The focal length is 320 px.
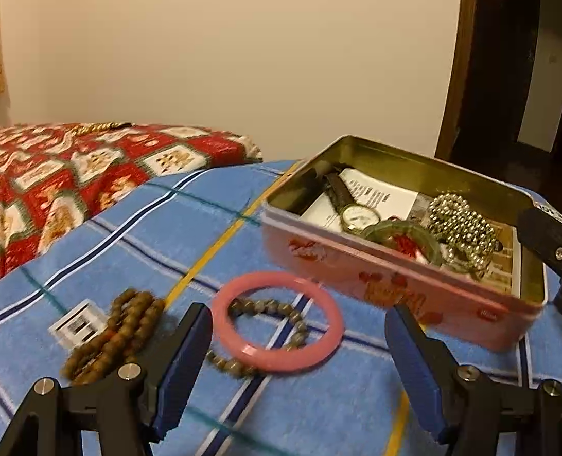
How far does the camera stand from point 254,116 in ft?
4.53

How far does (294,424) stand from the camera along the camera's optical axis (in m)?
0.13

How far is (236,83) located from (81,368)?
1.39 m

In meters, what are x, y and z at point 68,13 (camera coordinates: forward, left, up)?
(1.277, 1.335, 1.313)

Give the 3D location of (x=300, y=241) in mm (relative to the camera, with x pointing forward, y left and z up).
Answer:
(205, -13, -9)

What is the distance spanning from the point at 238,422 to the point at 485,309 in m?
0.15

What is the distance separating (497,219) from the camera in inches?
10.13

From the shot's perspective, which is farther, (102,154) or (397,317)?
(102,154)

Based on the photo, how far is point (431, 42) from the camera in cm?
95.6

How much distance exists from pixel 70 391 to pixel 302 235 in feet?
0.52

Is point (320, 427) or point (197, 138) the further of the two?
point (197, 138)

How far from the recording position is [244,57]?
4.038 feet

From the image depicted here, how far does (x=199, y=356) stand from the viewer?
0.10 metres

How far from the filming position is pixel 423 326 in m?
0.18

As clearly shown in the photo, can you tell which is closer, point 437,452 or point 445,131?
point 437,452

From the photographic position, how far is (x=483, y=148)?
2380 mm

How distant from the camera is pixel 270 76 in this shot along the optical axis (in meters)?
1.25

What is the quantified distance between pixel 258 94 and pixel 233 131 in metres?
0.23

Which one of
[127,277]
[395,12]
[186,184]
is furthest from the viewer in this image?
[395,12]

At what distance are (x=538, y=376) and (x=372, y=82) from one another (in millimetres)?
1220

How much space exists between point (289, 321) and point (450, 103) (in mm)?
1230

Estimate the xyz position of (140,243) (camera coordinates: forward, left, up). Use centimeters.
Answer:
(23.5, 11.2, -1.3)

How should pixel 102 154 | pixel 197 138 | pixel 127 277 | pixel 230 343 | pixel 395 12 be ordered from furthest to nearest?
pixel 395 12
pixel 197 138
pixel 102 154
pixel 127 277
pixel 230 343
